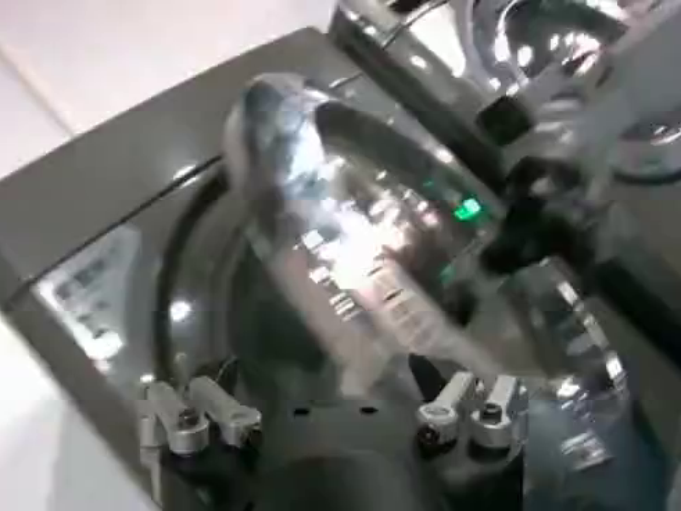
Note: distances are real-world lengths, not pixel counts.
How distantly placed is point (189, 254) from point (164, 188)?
0.105m

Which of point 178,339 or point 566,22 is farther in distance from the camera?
point 566,22

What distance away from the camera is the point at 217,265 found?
22.41 inches

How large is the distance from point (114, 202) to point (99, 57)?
3.991ft

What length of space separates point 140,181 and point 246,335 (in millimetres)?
246

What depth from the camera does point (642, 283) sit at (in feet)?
2.687

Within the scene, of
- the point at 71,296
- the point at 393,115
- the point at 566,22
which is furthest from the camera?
the point at 566,22

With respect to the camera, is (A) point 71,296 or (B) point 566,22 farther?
(B) point 566,22

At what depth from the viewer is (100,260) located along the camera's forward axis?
527 millimetres

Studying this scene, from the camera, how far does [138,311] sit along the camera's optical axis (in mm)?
517

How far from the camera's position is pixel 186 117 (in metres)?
0.649

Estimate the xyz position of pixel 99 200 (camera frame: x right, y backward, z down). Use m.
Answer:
(-0.304, -0.555, -0.069)

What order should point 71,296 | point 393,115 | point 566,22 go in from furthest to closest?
1. point 566,22
2. point 393,115
3. point 71,296

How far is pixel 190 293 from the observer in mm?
543

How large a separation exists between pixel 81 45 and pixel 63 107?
10.51 inches

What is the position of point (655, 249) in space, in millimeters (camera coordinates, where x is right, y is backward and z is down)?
(551, -841, -11)

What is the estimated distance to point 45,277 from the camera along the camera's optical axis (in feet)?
1.652

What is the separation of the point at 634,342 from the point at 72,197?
2.951 feet

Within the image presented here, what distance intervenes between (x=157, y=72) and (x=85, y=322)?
4.249ft

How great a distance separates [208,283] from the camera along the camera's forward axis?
0.556m

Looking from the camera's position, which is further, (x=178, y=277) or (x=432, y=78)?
(x=432, y=78)

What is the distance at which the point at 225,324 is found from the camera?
549 mm

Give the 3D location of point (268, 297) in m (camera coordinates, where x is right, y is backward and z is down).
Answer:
(-0.093, -0.577, 0.054)
